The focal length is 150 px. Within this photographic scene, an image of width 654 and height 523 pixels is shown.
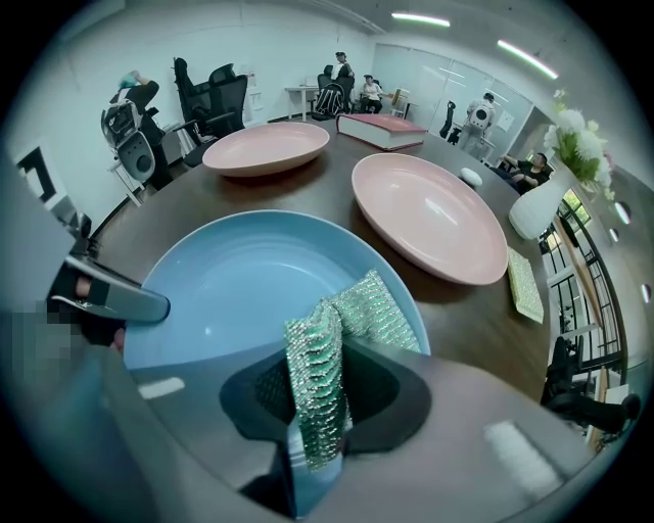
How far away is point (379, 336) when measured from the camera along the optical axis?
105 mm

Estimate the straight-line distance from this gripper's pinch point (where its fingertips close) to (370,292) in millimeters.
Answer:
52

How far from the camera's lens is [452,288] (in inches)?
5.70

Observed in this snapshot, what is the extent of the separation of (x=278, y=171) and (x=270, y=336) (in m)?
0.226

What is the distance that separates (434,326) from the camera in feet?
0.411

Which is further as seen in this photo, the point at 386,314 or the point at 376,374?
the point at 386,314

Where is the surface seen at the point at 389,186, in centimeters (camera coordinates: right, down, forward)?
(9.8, -12.2, 21.9)

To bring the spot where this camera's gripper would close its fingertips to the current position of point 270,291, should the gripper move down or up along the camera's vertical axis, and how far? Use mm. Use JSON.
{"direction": "up", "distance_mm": 29}

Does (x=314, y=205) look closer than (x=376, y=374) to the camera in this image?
No

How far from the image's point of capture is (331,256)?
143 mm

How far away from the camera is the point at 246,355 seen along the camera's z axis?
7.2 cm

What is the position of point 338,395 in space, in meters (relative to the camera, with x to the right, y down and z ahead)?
(0.007, 0.079, 0.076)

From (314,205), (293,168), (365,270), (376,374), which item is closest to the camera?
(376,374)

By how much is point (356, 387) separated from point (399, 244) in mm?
116

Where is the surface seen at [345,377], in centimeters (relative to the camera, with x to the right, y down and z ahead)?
(1.2, 7.5, 8.9)

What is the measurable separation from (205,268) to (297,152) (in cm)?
26.9

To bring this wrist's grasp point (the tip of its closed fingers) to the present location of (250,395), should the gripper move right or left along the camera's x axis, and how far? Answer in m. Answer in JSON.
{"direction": "left", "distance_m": 0.022}

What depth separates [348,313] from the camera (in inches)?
4.39

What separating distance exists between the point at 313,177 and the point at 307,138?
6.06 inches

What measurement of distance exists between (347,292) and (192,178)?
373 mm

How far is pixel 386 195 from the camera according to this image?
0.208 m

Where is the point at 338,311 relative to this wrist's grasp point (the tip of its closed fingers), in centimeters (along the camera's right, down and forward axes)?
(1.6, -1.8, 0.6)

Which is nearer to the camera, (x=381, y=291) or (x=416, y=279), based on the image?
(x=381, y=291)

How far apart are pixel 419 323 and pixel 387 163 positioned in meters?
0.245

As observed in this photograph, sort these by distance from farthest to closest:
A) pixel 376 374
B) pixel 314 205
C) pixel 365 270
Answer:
pixel 314 205, pixel 365 270, pixel 376 374

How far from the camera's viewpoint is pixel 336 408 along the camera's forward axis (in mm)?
70

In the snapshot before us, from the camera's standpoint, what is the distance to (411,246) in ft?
0.547
